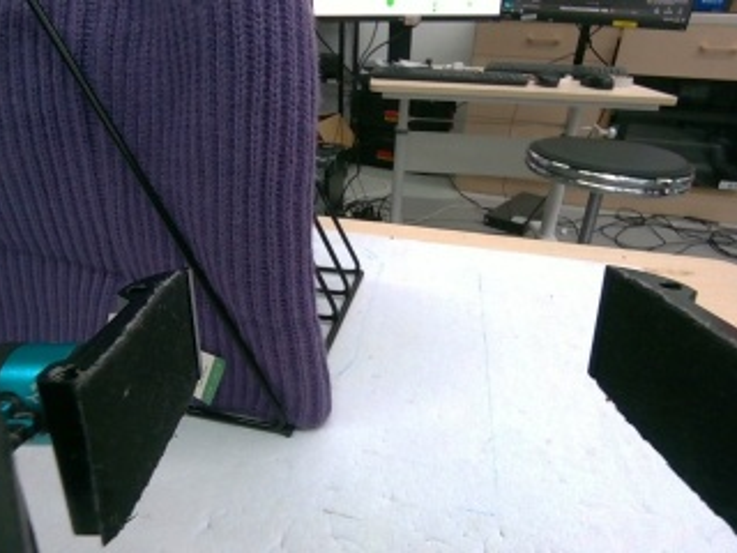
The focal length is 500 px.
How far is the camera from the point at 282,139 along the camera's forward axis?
0.169m

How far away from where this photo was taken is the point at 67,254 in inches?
8.48

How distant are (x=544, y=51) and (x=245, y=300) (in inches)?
94.65

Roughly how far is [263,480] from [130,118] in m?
0.148

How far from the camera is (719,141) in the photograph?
90.18 inches

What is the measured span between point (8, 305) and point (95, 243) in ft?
0.226

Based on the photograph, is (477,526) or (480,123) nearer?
(477,526)

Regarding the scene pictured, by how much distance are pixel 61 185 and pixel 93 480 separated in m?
0.173

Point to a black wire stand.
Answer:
(325, 270)

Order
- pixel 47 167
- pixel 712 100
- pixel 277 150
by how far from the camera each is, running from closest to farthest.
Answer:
pixel 277 150 < pixel 47 167 < pixel 712 100

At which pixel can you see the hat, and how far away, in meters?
(120, 173), 0.190 meters

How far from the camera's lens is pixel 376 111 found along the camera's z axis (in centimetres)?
278.4

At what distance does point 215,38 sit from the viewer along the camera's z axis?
0.160 metres

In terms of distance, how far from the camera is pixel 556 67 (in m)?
1.641

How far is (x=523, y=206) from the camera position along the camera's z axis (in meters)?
2.300

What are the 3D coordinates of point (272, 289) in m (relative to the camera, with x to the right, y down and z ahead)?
(-0.037, 0.005, 0.192)

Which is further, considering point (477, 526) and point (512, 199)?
point (512, 199)

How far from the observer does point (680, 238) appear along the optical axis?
2.192 m

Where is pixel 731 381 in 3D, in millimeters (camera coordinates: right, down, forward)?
(50, 14, 71)
